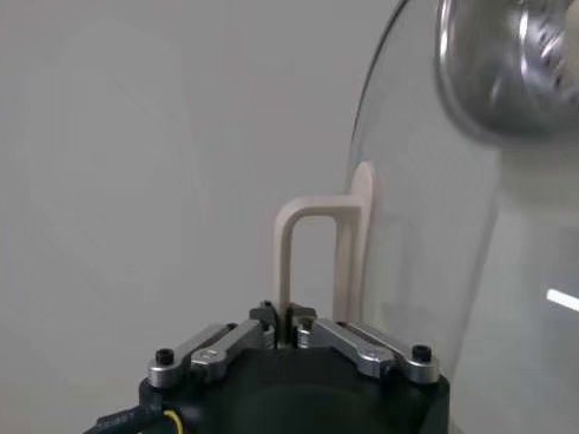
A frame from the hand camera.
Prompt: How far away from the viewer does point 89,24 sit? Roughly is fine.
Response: About 47 centimetres from the camera.

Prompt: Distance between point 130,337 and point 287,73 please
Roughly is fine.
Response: Just about 44 centimetres.

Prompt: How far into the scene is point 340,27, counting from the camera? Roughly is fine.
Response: Its depth is about 50 centimetres.

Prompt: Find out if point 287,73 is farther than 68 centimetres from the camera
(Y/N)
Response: N

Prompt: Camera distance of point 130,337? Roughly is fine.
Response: Close to 57 centimetres.

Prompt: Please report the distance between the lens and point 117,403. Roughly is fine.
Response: Estimated at 59 centimetres.

